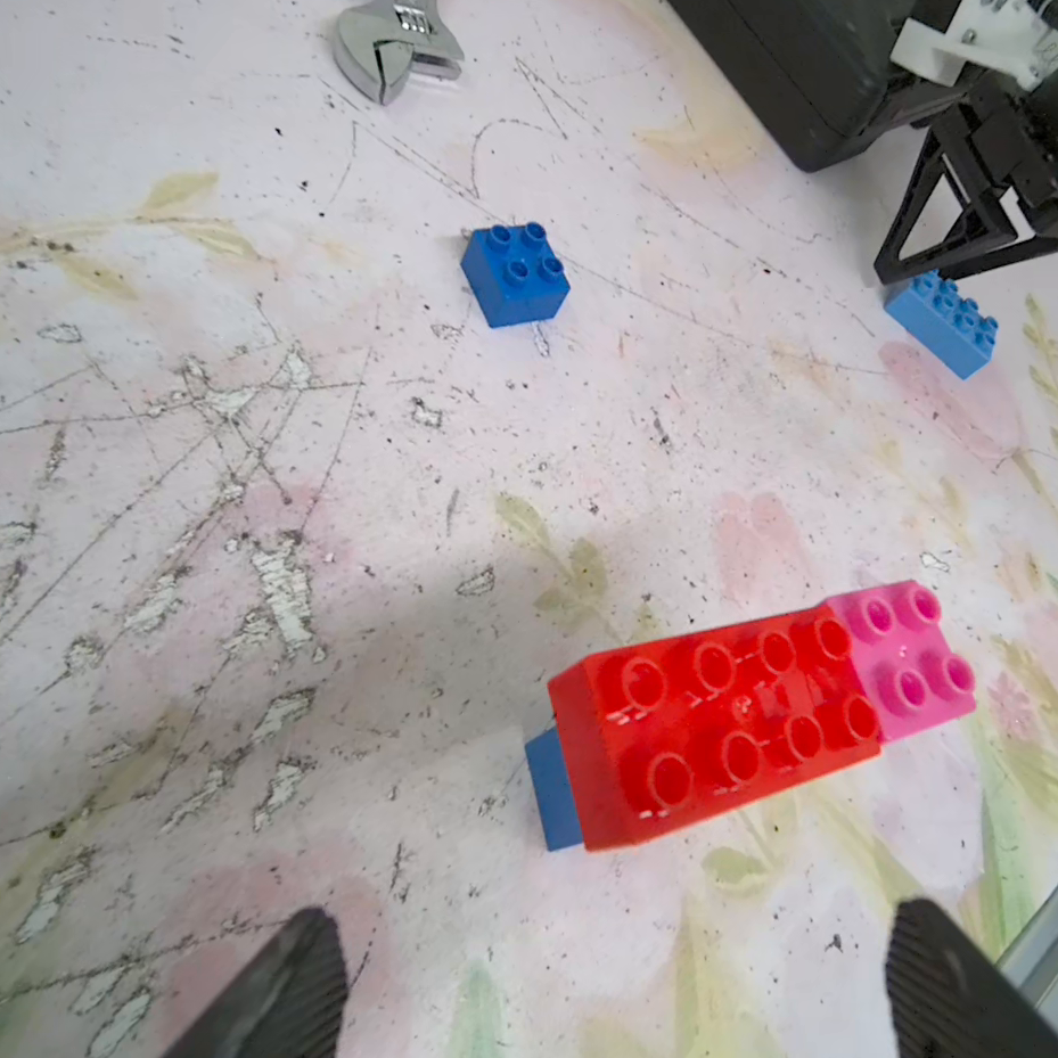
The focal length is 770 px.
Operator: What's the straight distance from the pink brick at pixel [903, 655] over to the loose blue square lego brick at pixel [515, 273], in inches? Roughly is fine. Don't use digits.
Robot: eight inches
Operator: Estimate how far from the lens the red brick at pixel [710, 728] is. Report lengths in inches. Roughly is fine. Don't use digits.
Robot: six inches
